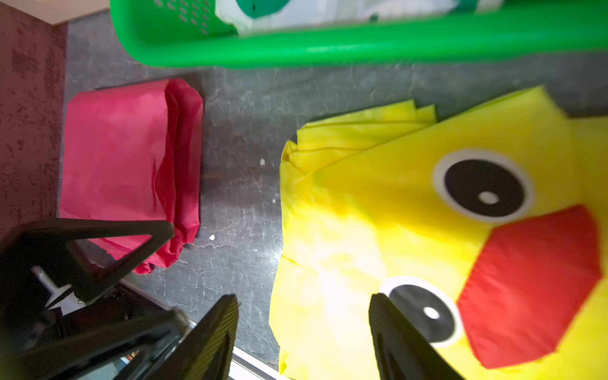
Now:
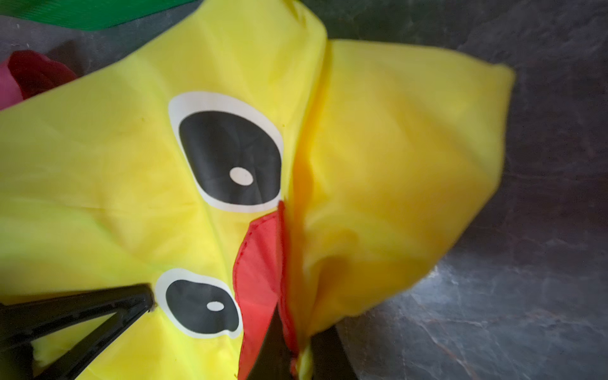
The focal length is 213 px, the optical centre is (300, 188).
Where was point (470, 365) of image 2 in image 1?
out of view
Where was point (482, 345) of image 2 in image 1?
out of view
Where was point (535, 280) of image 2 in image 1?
out of view
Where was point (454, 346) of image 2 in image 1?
out of view
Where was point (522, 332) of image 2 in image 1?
out of view
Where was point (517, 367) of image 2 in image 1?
out of view
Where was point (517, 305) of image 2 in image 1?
out of view
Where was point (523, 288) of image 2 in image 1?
out of view
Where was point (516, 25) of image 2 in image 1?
out of view
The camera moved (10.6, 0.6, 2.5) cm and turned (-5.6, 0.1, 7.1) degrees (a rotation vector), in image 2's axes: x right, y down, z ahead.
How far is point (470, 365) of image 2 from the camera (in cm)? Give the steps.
Same point in image 1: out of view, so can't triangulate
Depth ≈ 13.7 cm
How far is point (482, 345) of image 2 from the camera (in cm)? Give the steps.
Same point in image 1: out of view, so can't triangulate
Depth ≈ 13.3 cm
